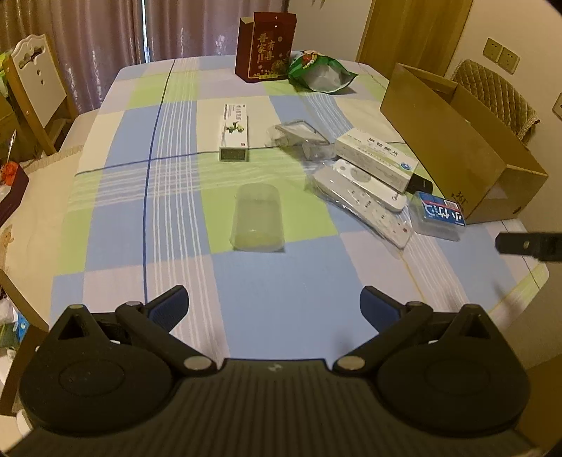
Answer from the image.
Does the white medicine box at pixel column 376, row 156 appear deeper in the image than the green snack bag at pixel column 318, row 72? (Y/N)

N.

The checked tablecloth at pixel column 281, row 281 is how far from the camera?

Around 9.6 inches.

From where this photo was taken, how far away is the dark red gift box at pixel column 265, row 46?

Around 17.3 inches.

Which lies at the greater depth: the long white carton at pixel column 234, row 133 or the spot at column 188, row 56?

The spot at column 188, row 56.

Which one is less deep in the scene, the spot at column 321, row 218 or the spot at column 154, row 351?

The spot at column 154, row 351.

